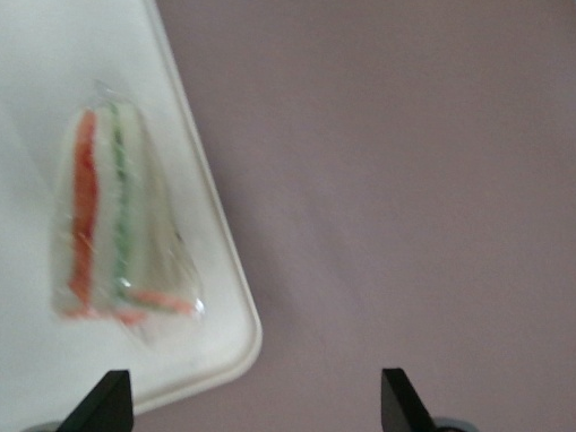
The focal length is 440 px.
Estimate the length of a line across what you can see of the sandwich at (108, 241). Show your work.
Physical size ≈ 14.4 cm
Opposite edges: (71, 127), (139, 335)
Size in the image = √((139 − 71)² + (335 − 127)²) = 219 px
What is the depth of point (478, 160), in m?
0.333
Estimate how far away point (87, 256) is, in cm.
23.2
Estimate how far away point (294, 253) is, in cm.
31.7
